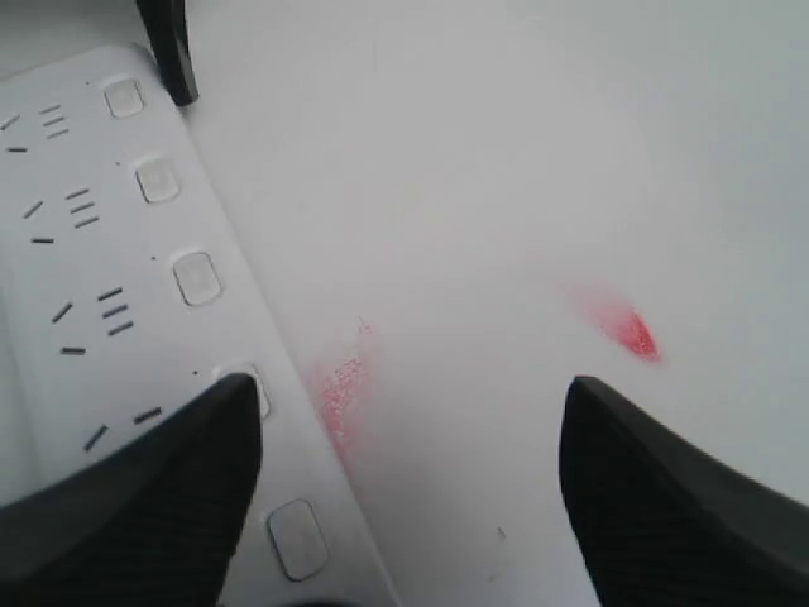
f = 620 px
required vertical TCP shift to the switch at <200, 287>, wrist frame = up by 3 millimetres
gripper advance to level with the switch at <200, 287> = 82 millimetres
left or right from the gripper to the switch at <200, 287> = left
